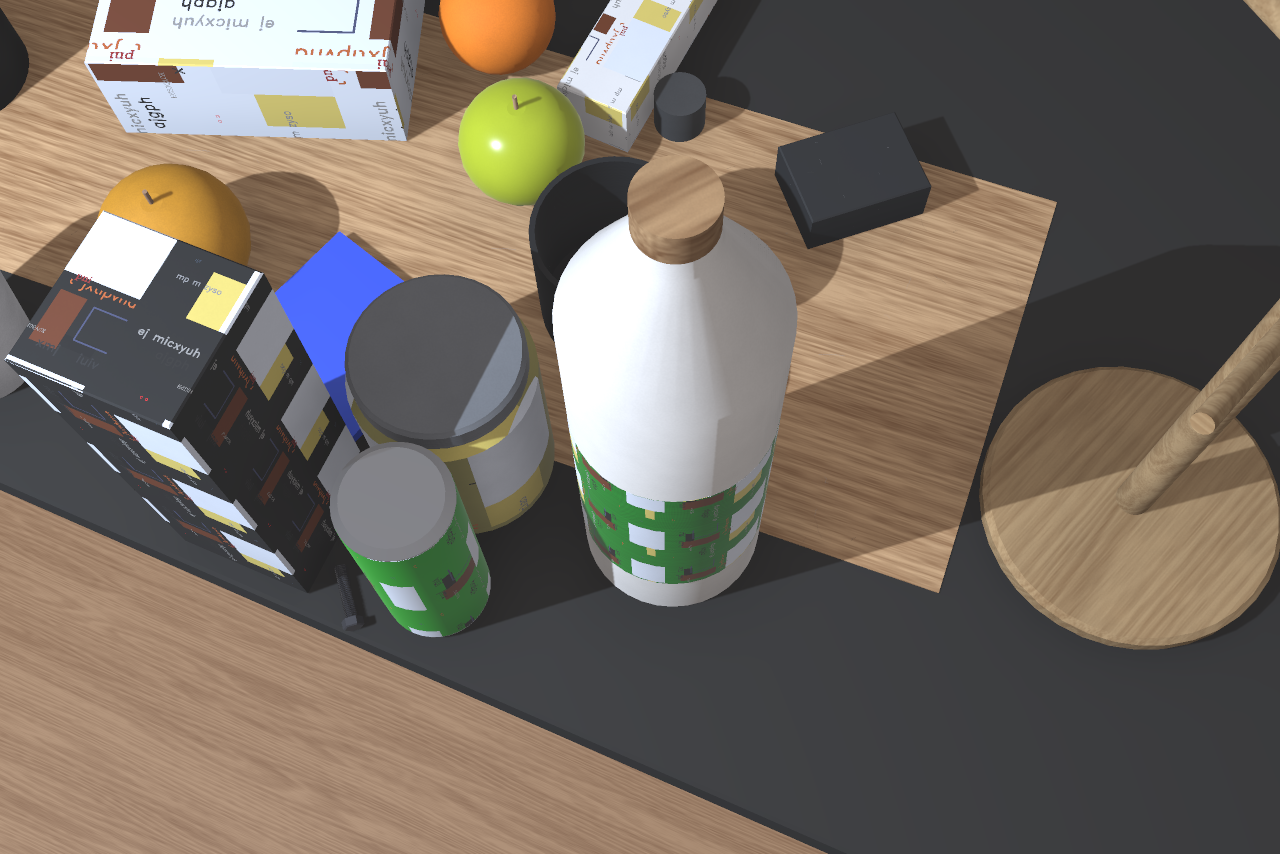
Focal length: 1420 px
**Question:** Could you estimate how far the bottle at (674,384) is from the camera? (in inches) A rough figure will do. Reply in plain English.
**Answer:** It's roughly 19 in from the lens.

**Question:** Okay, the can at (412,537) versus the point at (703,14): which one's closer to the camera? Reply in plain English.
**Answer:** The can at (412,537) is closer.

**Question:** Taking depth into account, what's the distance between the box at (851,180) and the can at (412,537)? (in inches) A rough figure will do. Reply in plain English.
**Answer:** Roughly 13 in in a straight line.

